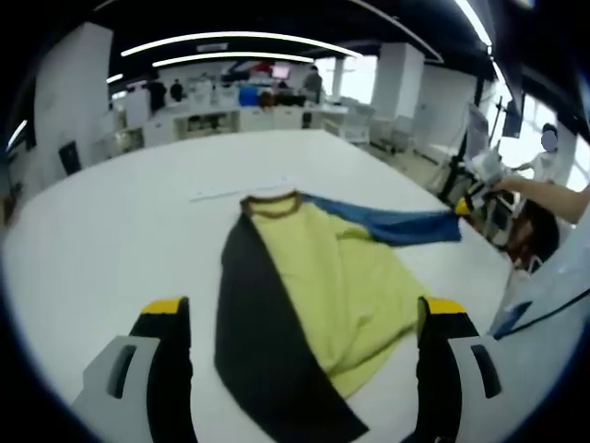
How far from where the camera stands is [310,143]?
86.4 centimetres

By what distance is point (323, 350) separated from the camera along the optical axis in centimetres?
17.7

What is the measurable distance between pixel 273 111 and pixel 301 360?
7.861ft

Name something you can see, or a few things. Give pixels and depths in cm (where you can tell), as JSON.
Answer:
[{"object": "garment", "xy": [313, 295], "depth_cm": 24.9}, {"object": "white bench", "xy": [111, 231]}]

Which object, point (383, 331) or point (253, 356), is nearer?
point (253, 356)

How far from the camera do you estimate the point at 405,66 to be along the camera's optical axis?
271.4 cm

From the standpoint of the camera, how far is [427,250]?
0.362 meters

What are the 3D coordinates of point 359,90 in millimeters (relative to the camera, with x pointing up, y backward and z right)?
(3726, -4799, 1694)

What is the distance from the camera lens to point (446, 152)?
60.53 inches

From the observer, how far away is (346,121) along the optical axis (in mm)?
2035

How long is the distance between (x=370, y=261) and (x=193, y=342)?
304 millimetres

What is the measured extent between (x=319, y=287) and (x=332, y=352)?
3.96 inches

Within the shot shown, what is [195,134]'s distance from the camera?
349.9 centimetres

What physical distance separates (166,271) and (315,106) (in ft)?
10.036

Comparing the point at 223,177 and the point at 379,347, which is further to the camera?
the point at 223,177

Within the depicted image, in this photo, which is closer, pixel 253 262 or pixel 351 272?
pixel 253 262

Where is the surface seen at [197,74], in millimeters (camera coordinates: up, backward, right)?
(4554, -4383, -3354)

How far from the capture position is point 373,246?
352 millimetres
